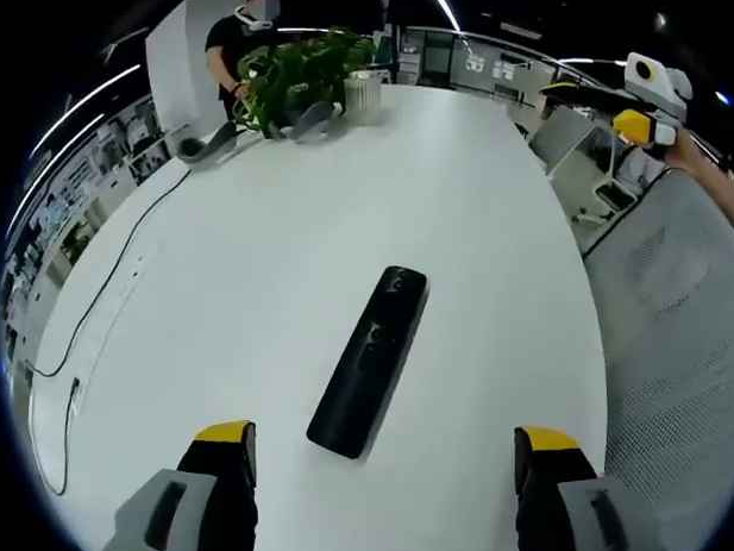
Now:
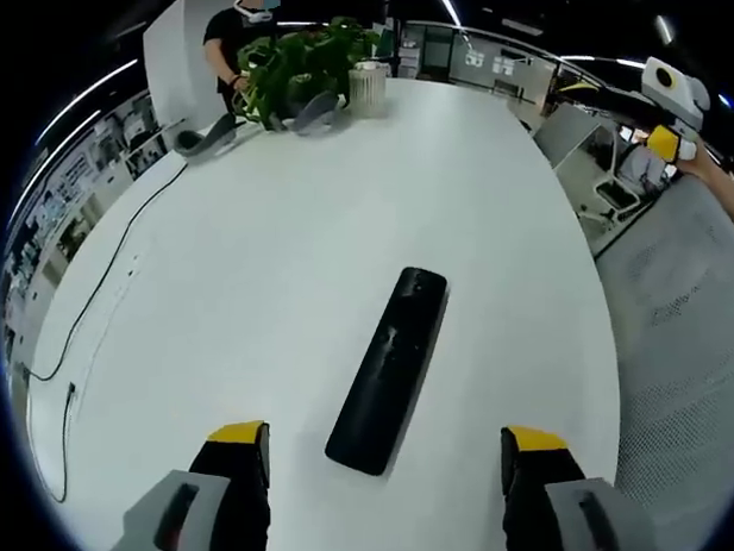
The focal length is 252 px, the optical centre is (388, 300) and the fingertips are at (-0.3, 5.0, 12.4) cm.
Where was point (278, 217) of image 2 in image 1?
[275, 222]
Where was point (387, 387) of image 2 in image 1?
[365, 377]
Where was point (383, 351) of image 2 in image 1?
[363, 343]
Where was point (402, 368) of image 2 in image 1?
[380, 359]
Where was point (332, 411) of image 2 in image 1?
[314, 398]
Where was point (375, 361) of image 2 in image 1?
[355, 352]
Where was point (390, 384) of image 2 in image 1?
[368, 374]
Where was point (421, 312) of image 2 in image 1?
[400, 307]
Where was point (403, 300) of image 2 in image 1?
[385, 296]
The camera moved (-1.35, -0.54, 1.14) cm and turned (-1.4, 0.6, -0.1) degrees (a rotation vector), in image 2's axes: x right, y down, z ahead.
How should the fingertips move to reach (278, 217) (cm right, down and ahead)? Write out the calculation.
Match in image 1: (275, 222)
Lens distortion: too large to triangulate
Depth by eye ≈ 26.4 cm
Right of the camera ≈ -12.8 cm
Down from the camera ≈ -9.7 cm
From the fingertips = (right, down, depth) - fingertips = (-12.8, -9.7, 26.4) - (-0.3, 5.0, 12.4) = (-12.5, -14.7, 14.0) cm
Would closing now pinch that exact spot? no
